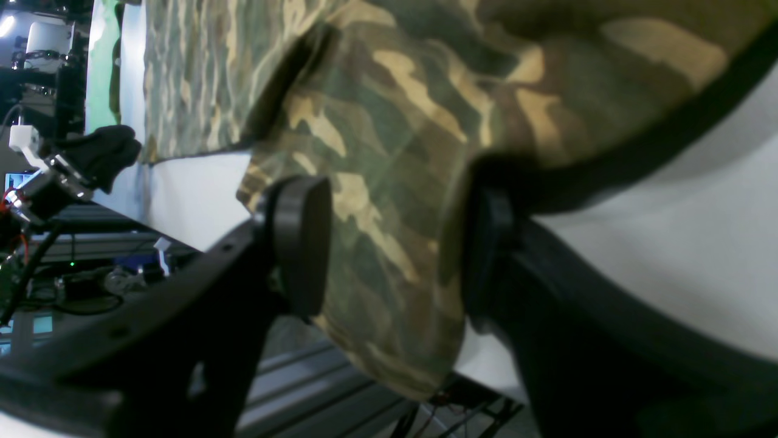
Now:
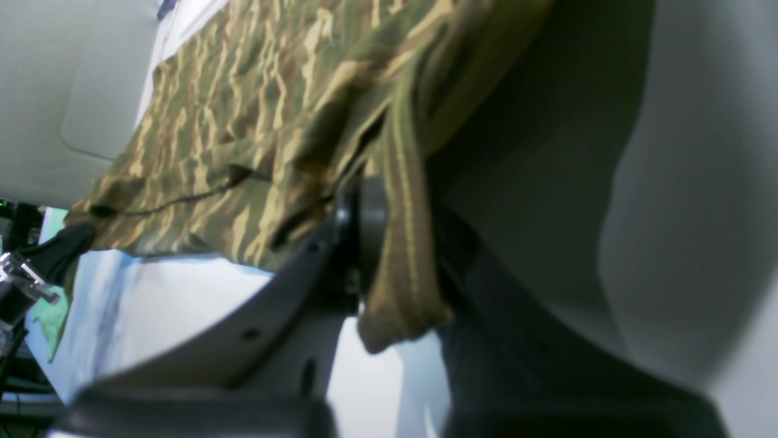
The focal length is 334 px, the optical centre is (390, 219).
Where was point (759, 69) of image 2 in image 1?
out of view
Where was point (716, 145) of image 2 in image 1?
out of view
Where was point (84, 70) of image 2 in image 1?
out of view
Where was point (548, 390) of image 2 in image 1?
on the gripper
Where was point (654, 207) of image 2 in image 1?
out of view
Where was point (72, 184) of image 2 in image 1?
out of view
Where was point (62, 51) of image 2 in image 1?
out of view
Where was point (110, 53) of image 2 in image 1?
out of view
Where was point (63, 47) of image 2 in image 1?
out of view
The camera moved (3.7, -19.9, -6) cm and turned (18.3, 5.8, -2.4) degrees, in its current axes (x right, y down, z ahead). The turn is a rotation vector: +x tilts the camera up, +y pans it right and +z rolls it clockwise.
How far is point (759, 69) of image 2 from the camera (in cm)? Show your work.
In image 1: out of view, so can't triangulate
Depth by eye ≈ 12.0 cm
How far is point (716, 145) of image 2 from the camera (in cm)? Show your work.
In image 1: out of view, so can't triangulate
Depth by eye ≈ 12.4 cm
